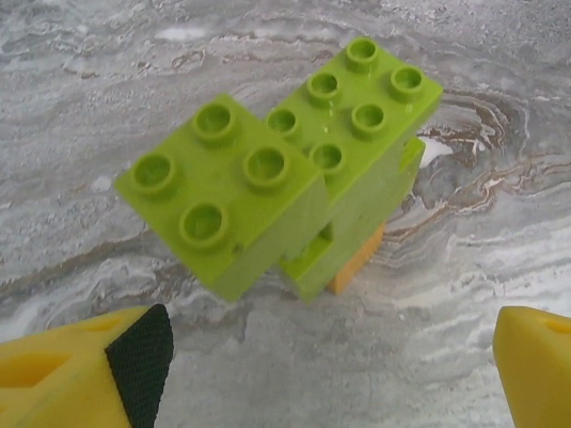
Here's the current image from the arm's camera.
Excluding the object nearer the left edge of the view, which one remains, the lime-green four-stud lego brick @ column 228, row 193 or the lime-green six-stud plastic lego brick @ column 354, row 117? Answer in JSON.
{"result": "the lime-green six-stud plastic lego brick"}
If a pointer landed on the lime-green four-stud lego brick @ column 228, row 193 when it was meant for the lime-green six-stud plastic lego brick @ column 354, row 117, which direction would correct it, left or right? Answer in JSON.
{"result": "right"}
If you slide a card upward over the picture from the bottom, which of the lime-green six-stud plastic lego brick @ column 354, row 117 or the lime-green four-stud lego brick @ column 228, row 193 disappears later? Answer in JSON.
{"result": "the lime-green six-stud plastic lego brick"}
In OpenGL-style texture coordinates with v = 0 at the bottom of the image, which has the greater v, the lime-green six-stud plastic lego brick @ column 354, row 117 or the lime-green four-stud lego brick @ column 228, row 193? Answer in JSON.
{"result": "the lime-green six-stud plastic lego brick"}
